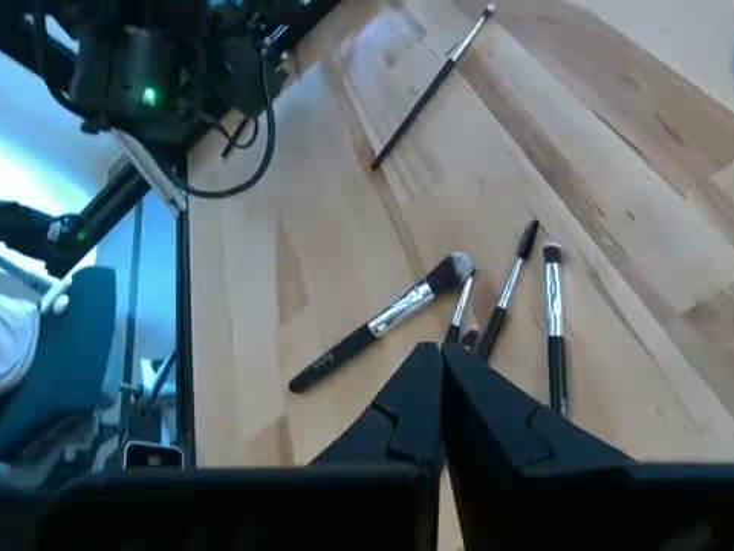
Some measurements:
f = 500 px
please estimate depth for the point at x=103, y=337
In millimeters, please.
1488
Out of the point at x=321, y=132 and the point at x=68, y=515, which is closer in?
point at x=68, y=515
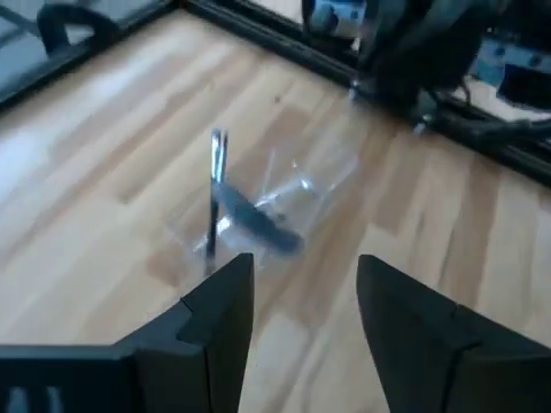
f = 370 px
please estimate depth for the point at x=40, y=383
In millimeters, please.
35
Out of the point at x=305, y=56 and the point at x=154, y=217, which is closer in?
point at x=154, y=217
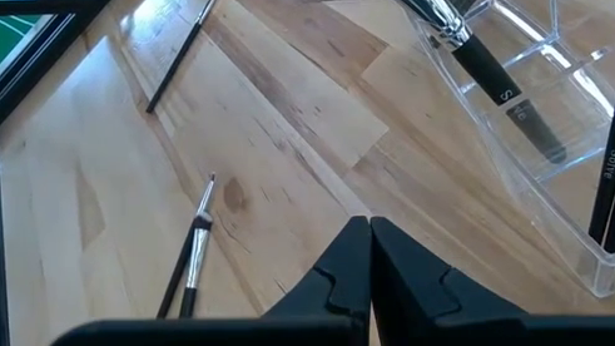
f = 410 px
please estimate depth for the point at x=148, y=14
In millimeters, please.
497
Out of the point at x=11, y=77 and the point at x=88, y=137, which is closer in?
point at x=88, y=137
